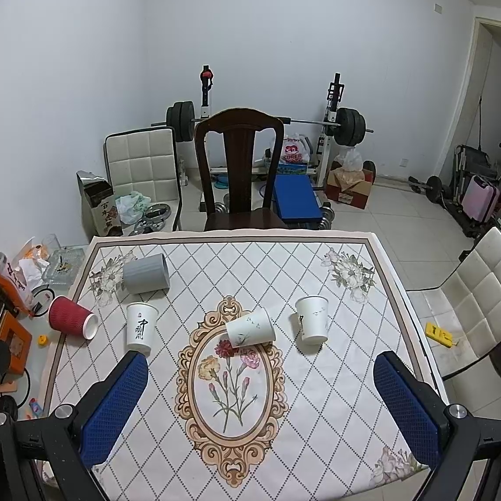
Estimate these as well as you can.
If the robot picked up the white paper cup at pixel [252, 329], would it need to carry it left or right to reach the white printed cup at pixel [142, 317]?
Left.
Estimate the width of the white paper cup at pixel [252, 329]: is it below 8.4 centimeters? (Y/N)
Y.
To bring the diamond-patterned cloth at pixel [332, 443] to the white paper cup at pixel [252, 329], is the motion to the right or to the left in the image?
Left.
Taking the diamond-patterned cloth at pixel [332, 443] as the starting point, is the white printed cup at pixel [142, 317] up or down in the frame?
Up.
To put the white paper cup at pixel [252, 329] at the diamond-patterned cloth at pixel [332, 443], which way in the frame must it move? Answer with up or down.
Down.
